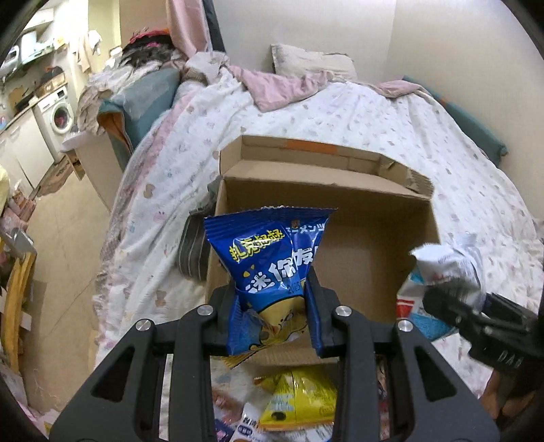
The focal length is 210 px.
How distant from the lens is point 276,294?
9.1 cm

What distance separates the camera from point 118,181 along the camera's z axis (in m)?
0.636

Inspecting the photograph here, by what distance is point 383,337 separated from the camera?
0.211ft

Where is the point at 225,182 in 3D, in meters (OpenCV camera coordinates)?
(-0.053, -0.040, 0.225)

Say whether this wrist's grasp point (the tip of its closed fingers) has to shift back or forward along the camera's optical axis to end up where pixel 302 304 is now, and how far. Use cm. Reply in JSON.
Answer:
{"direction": "back", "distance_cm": 3.5}

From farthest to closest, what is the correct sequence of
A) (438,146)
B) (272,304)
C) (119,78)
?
(438,146), (119,78), (272,304)

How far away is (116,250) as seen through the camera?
283mm

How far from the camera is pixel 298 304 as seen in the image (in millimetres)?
94

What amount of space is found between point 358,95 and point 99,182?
3.804 feet

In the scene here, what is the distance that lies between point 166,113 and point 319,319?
55.2 centimetres

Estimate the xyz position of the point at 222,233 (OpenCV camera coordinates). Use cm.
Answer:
(-2.2, 0.7, 9.1)

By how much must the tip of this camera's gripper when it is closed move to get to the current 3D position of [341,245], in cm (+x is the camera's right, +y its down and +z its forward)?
(10.5, 0.6, 17.8)

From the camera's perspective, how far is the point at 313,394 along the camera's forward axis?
0.151 metres

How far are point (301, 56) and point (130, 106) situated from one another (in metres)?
1.294

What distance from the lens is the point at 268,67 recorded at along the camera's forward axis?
1.227 meters

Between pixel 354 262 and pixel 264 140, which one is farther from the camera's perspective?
pixel 264 140

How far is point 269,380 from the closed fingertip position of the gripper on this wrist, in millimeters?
151

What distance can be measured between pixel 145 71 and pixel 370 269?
2.698 ft

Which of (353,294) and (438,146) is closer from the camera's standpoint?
(353,294)

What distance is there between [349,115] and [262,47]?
1019 mm

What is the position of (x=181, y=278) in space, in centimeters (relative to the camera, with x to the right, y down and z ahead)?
(-13.7, 9.0, 28.2)

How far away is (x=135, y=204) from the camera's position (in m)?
0.310

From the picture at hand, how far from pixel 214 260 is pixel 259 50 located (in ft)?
5.038

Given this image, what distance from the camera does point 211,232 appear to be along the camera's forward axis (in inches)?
3.55

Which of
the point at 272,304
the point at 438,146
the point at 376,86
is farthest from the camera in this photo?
the point at 376,86

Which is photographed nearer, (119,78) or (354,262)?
(354,262)

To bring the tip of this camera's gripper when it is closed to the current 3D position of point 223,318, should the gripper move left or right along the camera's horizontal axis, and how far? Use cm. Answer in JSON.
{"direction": "left", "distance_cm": 2.0}
